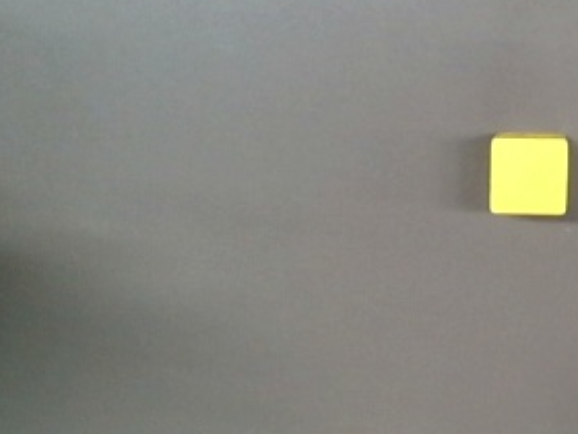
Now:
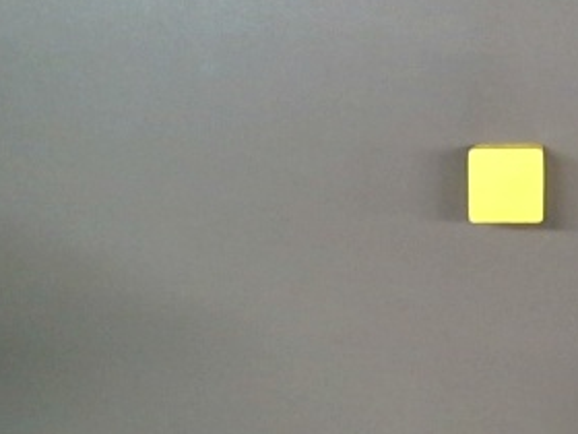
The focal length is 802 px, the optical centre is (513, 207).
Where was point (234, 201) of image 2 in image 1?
[248, 186]
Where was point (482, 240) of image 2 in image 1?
[502, 231]
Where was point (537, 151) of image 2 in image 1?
[561, 142]
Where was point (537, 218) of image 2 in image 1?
[560, 209]
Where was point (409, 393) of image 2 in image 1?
[423, 386]
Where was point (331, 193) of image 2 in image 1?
[348, 179]
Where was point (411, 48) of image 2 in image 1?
[434, 33]
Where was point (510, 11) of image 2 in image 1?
out of view
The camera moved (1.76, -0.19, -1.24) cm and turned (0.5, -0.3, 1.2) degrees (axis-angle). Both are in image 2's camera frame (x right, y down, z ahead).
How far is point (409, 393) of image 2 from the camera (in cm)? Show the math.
Same point in image 1: (423, 386)
Lens distortion: small
Without the rotation = (423, 386) rotated by (-0.5, 0.3, -1.2) degrees = (431, 395)
Parallax in x = 431 − 409 = 22 px
Pixels from centre = 431 − 513 = -82 px
Depth = (focal length × move right − pixels from centre × move ahead) / parallax = (802 × 1.76 − (-82) × (-1.24)) / 22 = (1411.52 − 101.68) / 22 = 1309.84 / 22 = 59.5 cm
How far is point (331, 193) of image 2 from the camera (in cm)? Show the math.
Same point in image 1: (348, 179)
Lens distortion: small
Without the rotation = (348, 179) rotated by (-0.5, 0.3, -1.2) degrees = (352, 189)
Parallax in x = 352 − 331 = 21 px
Pixels from centre = 352 − 513 = -161 px
Depth = (focal length × move right − pixels from centre × move ahead) / parallax = (802 × 1.76 − (-161) × (-1.24)) / 21 = (1411.52 − 199.64) / 21 = 1211.88 / 21 = 57.7 cm
